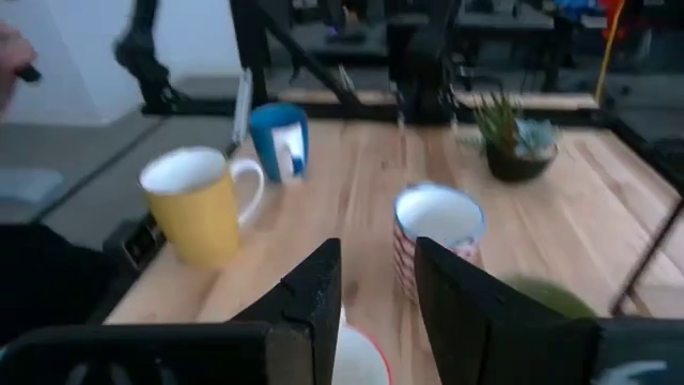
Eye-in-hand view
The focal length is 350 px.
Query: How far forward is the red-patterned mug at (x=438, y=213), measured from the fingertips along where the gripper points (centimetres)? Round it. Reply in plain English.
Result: To be level with the red-patterned mug at (x=438, y=213), the gripper must still advance 24 cm.
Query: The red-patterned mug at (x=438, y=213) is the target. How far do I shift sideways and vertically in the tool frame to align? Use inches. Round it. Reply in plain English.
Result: To line the gripper up with the red-patterned mug at (x=438, y=213) in its own frame, it should move 3 in right and 4 in down.
